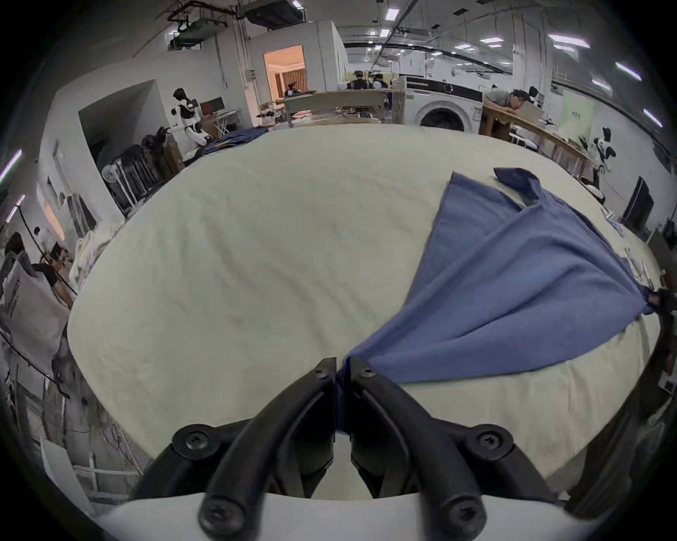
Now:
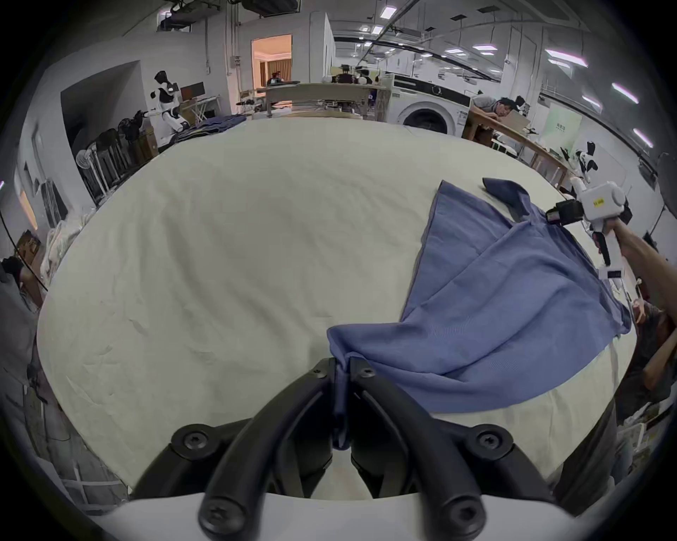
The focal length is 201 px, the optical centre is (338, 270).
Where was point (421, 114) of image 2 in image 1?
[437, 114]
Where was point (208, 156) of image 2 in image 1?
[236, 166]
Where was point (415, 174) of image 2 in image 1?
[430, 170]
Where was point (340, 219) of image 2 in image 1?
[360, 212]
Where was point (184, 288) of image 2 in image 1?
[222, 273]
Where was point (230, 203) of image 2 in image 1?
[261, 204]
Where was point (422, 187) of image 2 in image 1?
[435, 179]
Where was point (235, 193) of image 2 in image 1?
[265, 195]
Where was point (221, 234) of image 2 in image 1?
[254, 228]
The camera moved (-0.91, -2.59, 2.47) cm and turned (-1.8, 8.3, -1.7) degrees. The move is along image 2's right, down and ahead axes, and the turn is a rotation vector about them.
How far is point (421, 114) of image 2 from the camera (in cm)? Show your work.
Match in image 1: (437, 114)
Lens distortion: too large to triangulate
Depth by eye ≈ 102.2 cm
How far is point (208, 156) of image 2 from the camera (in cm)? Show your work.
Match in image 1: (236, 166)
Lens distortion: too large to triangulate
Depth by eye ≈ 38.7 cm
